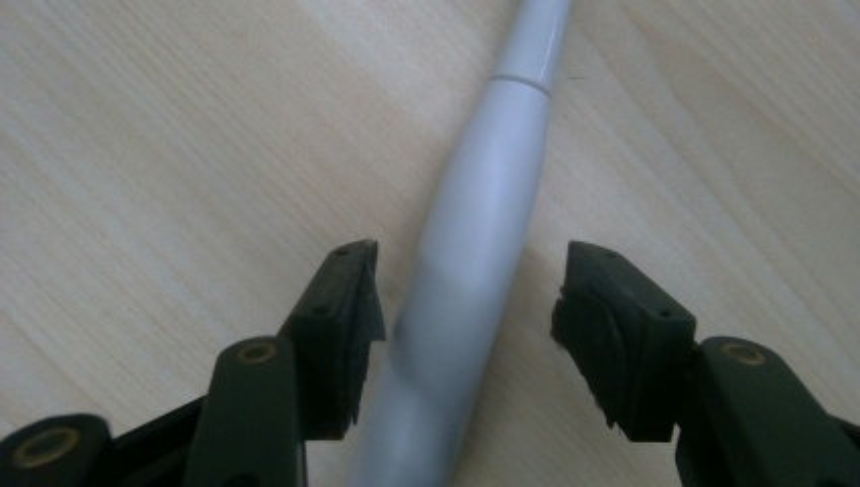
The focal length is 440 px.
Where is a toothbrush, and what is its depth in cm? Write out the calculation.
Pixel: (473, 238)
Edge pixels: (423, 231), (517, 261)
Apparent size = √((517 − 423)² + (261 − 231)²) = 99 px
Actual size ≈ 2.6 cm
Distance from the camera = focal length × actual size / apparent size = 440 × 2.6 / 99 = 11.6 cm
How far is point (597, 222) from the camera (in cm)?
12.8
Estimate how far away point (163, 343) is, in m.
0.125
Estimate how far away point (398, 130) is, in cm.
12.5
